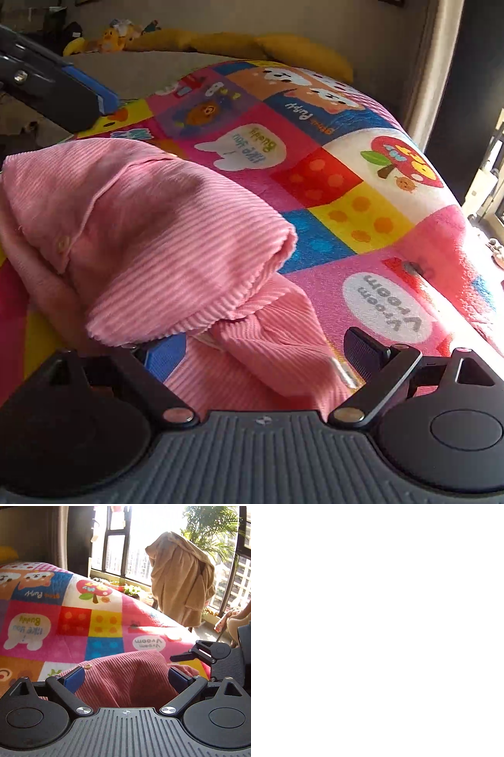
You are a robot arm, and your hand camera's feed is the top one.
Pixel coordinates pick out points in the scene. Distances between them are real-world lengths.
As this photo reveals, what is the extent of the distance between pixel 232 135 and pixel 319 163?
0.191 metres

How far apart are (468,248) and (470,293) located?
0.066 m

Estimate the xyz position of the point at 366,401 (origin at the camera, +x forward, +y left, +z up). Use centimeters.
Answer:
(5.9, -2.7, -3.6)

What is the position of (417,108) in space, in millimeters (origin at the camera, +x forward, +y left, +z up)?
(674, -480, 429)

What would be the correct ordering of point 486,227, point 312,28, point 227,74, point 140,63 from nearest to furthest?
point 227,74
point 312,28
point 140,63
point 486,227

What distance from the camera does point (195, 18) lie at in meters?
1.181

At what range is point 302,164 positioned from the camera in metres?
0.418

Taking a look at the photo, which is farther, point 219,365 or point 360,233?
point 360,233

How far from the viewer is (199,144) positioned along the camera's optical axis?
489 millimetres

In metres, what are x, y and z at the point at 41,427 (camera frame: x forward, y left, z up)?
(0.040, 0.045, -0.036)

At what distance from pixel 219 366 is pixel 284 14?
1.529 meters

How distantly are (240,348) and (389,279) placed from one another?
19.6cm

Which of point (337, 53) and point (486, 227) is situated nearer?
point (337, 53)

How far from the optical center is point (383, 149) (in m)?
0.391

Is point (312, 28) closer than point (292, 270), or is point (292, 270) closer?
point (292, 270)

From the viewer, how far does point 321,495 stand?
0.106 ft

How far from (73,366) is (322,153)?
421 millimetres

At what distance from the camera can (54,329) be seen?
13.5 cm

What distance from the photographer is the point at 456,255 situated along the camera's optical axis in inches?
10.83

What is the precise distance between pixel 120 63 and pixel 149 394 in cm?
176.5

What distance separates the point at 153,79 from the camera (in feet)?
3.919

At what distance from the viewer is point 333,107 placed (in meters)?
0.478

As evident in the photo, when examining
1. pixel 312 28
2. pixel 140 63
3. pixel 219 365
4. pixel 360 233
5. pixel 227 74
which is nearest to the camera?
pixel 219 365
